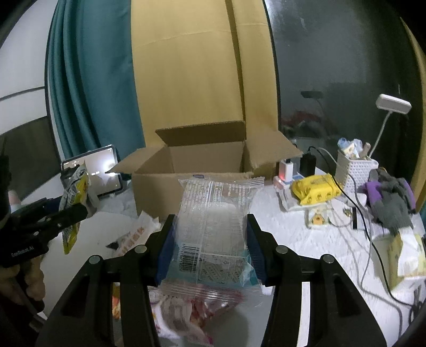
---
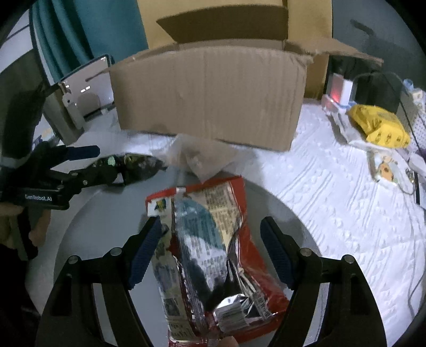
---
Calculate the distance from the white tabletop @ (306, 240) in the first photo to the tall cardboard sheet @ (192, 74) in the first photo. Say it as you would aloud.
fifty centimetres
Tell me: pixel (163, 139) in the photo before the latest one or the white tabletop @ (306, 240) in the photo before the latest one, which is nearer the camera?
the white tabletop @ (306, 240) in the photo before the latest one
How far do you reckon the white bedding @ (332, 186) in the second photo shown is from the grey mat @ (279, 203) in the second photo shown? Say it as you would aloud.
seven centimetres
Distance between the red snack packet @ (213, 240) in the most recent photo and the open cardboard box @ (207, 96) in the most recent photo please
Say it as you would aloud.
fourteen centimetres
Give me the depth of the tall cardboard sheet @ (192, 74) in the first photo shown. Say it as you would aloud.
forty-one centimetres
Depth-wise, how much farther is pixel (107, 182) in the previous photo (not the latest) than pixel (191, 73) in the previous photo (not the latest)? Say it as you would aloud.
eight centimetres
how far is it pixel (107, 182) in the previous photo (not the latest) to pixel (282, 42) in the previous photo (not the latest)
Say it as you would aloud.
eighty-three centimetres
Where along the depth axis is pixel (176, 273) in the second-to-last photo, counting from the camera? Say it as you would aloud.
nine centimetres
